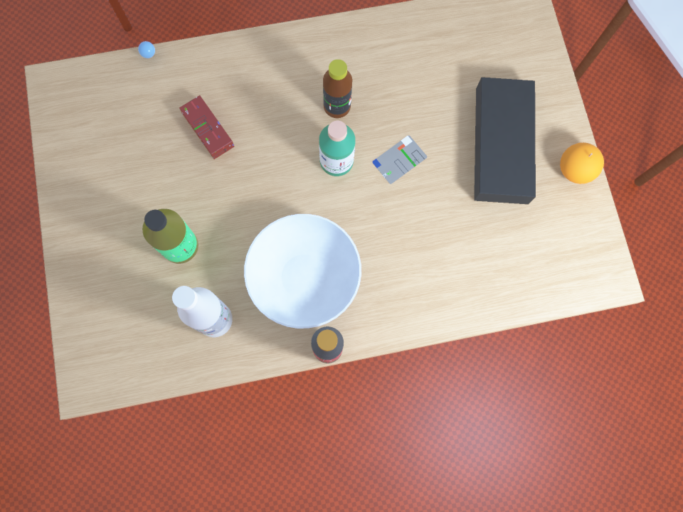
Give me the depth of the bowl at [302, 271]. I need it in cm. No need to be exact. approximately 109 cm
Give me the depth of the bottle at [327, 344]. I need it in cm. No need to be exact. approximately 92 cm
Give me the depth of the ball at [146, 50]. I need it in cm. No need to be exact. approximately 115 cm
